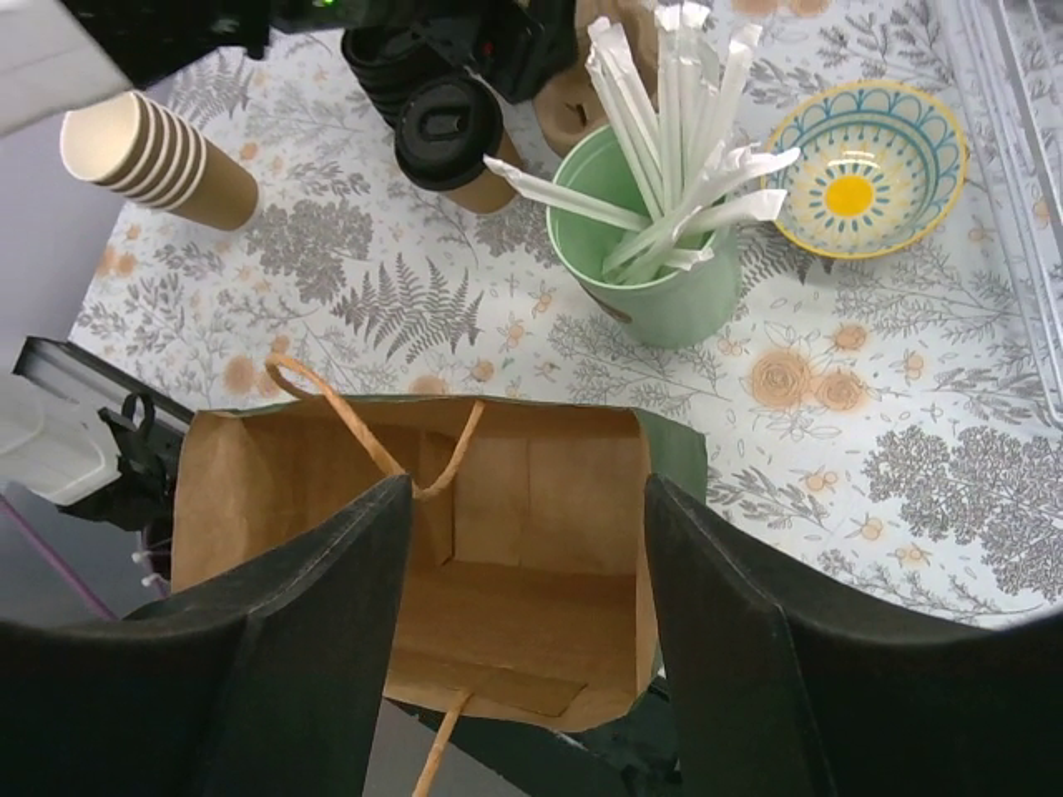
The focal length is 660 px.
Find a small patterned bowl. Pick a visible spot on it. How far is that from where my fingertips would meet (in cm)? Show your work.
Where the fingertips would meet: pixel (526, 490), depth: about 14.9 cm
Small patterned bowl: pixel (876, 175), depth: about 46.1 cm
Forward = object depth - fingertip depth = 46.1 - 14.9 = 31.2 cm
Right of the fingertips: about 24.7 cm
Down from the fingertips: about -18.4 cm
Total distance = sqrt(forward^2 + right^2 + down^2) = sqrt(31.2^2 + 24.7^2 + (-18.4)^2) = 43.8 cm
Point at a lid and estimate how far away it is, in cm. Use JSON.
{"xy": [449, 128], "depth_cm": 47.8}
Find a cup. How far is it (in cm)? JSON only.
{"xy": [681, 308], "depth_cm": 41.0}
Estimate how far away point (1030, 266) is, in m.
0.430
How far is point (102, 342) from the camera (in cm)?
72.4
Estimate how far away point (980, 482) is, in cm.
42.6
